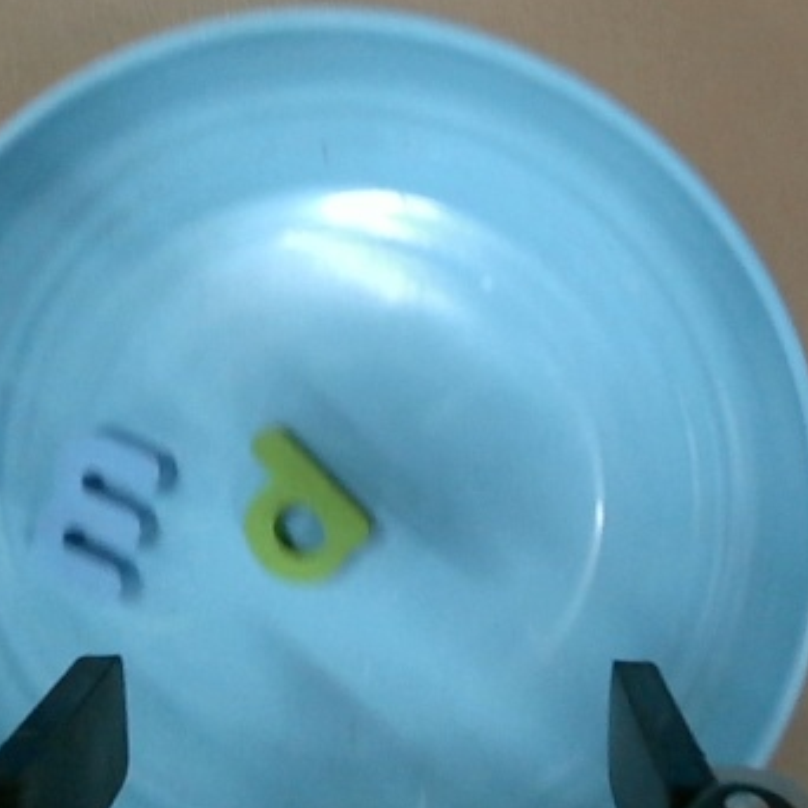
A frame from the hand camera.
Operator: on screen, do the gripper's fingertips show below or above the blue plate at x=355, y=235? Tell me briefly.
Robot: In the image, the gripper's fingertips are below the blue plate at x=355, y=235.
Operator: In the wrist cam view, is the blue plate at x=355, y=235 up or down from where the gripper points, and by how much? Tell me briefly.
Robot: I'd say 89 millimeters up.
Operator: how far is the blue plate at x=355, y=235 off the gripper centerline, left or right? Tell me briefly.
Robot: 4 millimeters left, more or less.
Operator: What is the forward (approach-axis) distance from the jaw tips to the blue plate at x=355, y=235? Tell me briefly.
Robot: I'd say 41 millimeters.
